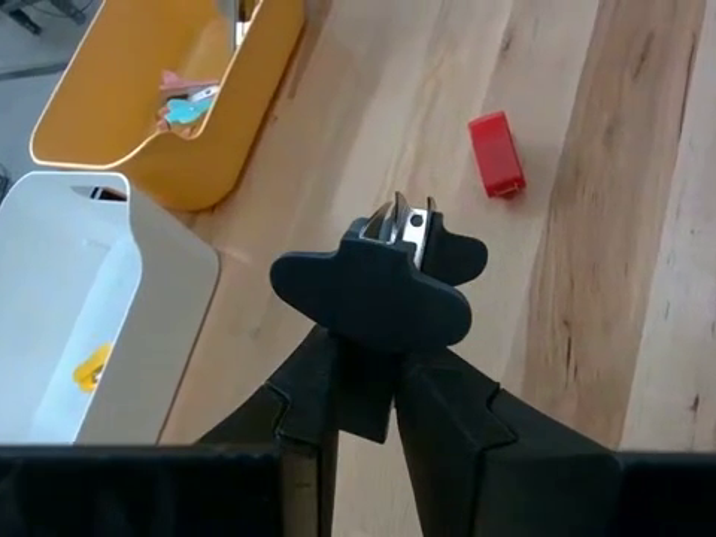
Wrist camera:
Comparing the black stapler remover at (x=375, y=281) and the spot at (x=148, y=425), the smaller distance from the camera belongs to the black stapler remover at (x=375, y=281).
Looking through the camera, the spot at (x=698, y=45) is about twenty-two centimetres away.
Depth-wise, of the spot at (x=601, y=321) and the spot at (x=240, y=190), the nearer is the spot at (x=601, y=321).
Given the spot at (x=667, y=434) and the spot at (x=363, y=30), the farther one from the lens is the spot at (x=363, y=30).
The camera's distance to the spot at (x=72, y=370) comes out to thirty-three centimetres.
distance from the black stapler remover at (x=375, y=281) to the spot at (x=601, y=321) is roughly fourteen centimetres
